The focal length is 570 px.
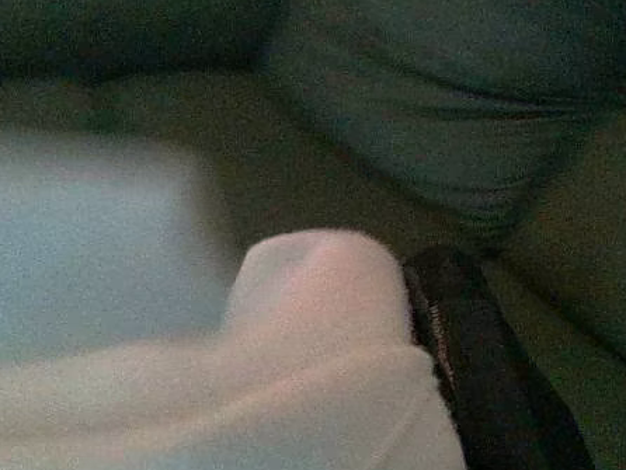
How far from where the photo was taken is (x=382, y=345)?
6.7 centimetres

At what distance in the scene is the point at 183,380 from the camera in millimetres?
66

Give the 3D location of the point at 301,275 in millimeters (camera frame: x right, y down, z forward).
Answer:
(-2, 6, 82)

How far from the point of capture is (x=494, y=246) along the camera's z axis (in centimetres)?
66.0

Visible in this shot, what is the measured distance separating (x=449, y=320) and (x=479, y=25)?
24.35 inches

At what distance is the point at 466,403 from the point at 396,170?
0.648 m

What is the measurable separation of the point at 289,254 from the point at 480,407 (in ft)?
0.133

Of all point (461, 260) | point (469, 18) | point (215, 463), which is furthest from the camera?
point (469, 18)

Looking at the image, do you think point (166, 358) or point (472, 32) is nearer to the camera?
point (166, 358)

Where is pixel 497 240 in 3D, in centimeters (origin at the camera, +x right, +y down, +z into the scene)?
(21.9, 0.6, 65.9)

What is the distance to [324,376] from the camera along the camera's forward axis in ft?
0.204

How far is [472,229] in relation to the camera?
0.664 meters

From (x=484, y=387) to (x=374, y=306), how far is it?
18mm

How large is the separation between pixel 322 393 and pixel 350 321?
0.012m

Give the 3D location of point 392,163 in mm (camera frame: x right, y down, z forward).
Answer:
(98, -90, 699)

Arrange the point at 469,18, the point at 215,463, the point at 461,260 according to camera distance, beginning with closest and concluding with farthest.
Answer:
the point at 215,463
the point at 461,260
the point at 469,18

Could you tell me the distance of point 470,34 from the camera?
2.042ft

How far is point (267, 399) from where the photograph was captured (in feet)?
0.200

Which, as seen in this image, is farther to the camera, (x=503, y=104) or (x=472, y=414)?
(x=503, y=104)

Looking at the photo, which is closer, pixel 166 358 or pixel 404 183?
pixel 166 358

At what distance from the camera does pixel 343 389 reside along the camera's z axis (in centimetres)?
6.1

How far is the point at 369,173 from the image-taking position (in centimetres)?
71.9
